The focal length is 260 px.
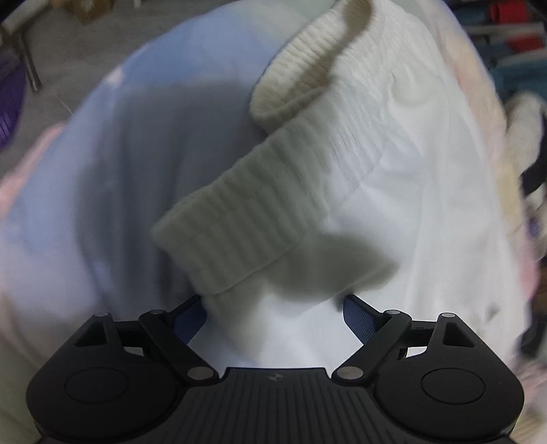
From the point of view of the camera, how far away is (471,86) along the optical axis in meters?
0.227
